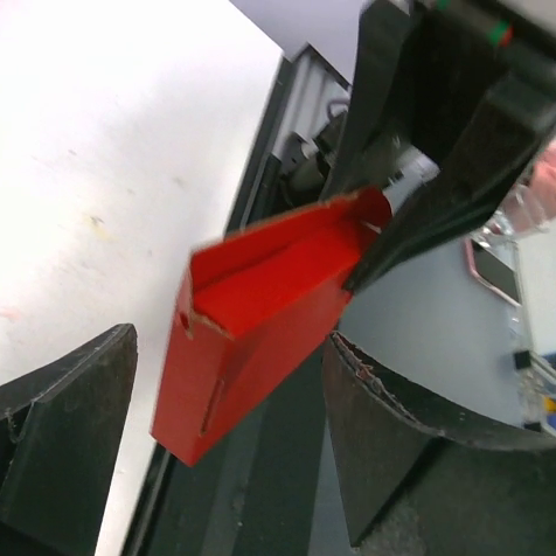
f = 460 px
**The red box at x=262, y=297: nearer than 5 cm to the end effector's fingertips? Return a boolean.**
true

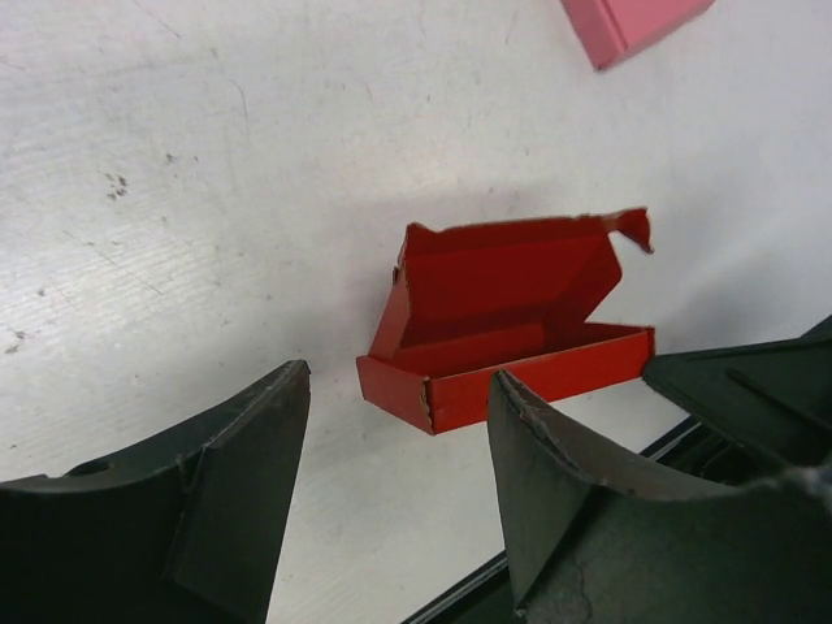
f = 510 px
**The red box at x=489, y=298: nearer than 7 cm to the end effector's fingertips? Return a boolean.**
false

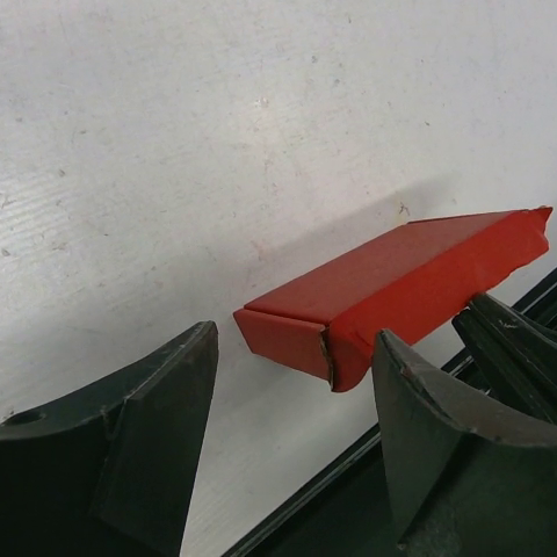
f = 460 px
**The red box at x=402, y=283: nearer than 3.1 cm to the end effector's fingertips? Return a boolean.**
false

